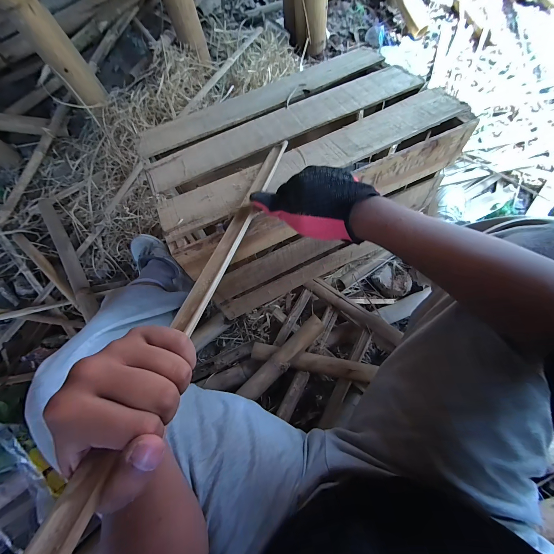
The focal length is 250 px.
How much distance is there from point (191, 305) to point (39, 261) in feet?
2.868

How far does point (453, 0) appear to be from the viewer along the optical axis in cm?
119.7

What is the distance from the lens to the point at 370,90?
0.518m

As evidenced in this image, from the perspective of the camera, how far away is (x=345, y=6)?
123.0 cm

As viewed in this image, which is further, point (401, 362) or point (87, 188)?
point (87, 188)

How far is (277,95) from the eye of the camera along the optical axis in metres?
0.553

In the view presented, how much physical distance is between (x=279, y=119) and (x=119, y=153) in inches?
27.18

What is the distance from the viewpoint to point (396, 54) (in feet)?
3.339

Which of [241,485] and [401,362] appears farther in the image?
[401,362]

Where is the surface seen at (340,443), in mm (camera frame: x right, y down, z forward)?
(104, 273, 412)

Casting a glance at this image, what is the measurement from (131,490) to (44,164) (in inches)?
54.69

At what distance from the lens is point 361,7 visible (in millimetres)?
1217

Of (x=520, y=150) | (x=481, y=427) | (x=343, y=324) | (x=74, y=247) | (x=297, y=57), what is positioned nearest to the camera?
(x=481, y=427)

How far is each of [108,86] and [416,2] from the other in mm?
1528

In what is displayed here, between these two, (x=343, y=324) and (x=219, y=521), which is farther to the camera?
(x=343, y=324)

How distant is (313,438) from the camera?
17.45 inches

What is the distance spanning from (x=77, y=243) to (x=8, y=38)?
96.7cm

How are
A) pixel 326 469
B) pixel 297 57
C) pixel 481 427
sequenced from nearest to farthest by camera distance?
pixel 481 427 < pixel 326 469 < pixel 297 57

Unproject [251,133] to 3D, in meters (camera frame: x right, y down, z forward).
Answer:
(-0.050, -0.284, 0.499)

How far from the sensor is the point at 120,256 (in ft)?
2.852

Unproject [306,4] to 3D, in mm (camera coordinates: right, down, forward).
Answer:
(118, -1089, 1004)

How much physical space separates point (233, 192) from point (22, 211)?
1051 millimetres

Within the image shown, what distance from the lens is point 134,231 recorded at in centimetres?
88.7
